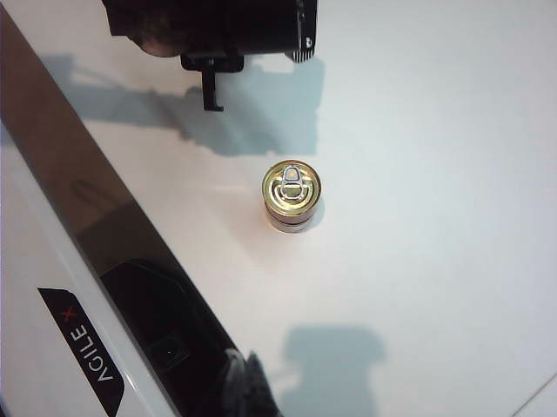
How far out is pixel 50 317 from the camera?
1.285 feet

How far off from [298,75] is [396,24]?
143 millimetres

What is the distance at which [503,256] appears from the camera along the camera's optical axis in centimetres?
41.8

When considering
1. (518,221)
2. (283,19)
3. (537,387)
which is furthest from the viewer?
(518,221)

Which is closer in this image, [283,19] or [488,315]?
[283,19]

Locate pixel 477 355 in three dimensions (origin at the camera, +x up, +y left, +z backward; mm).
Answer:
(-146, -190, -391)

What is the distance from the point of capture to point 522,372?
387mm

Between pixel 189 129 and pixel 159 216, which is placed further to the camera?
pixel 189 129

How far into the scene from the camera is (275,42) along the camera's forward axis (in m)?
0.25

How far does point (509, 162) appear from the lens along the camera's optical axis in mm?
447

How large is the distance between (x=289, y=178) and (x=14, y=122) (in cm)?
33.0

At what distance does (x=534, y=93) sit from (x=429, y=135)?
0.470ft

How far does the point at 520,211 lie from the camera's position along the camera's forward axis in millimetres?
432

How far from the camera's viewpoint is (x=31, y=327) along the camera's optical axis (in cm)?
38.8

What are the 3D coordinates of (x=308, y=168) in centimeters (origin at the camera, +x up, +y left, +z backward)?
(3.6, -2.3, -36.3)

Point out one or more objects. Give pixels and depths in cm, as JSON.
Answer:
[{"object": "top gold lid", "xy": [291, 186], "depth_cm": 36.0}]

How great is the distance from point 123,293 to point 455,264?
2.802ft

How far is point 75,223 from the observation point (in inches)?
16.50
